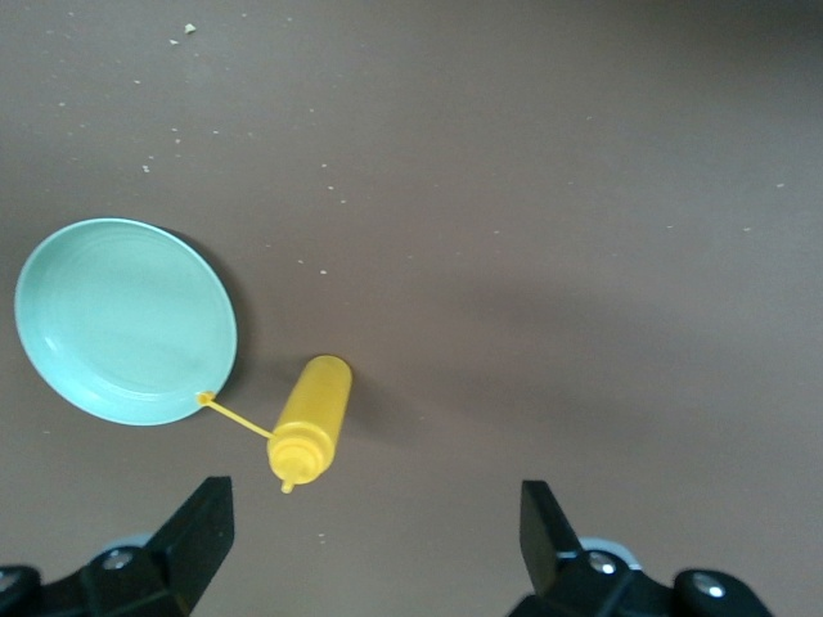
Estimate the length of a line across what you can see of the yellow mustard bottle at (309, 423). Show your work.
Real span ≈ 4.5 cm
Endpoints: (284, 412), (337, 437)
Span in the image = √((337 − 284)² + (437 − 412)²) = 59 px
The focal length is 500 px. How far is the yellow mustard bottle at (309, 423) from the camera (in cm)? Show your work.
Depth = focal length × real span / span in the image = 500 × 4.5 / 59 = 38.1 cm
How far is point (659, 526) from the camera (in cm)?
54.4
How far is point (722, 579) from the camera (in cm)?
9.6
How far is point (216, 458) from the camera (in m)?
0.519
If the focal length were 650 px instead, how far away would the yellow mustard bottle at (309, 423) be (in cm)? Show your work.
Depth = focal length × real span / span in the image = 650 × 4.5 / 59 = 49.6 cm
